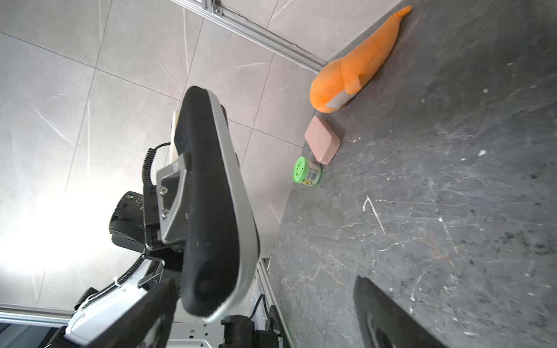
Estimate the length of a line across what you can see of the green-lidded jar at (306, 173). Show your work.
Actual size ≈ 5.8 cm
Opposite edges: (304, 184), (310, 161)
Apparent size = √((310 - 304)² + (184 - 161)²) = 24 px
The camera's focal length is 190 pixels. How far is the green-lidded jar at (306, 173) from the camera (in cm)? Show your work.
Distance = focal length × actual size / apparent size = 190 × 5.8 / 24 = 45.9 cm
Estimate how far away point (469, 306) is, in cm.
18.5
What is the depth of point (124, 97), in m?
0.611
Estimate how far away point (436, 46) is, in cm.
28.8
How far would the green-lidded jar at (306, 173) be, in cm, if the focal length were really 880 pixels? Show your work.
Distance = focal length × actual size / apparent size = 880 × 5.8 / 24 = 212.7 cm
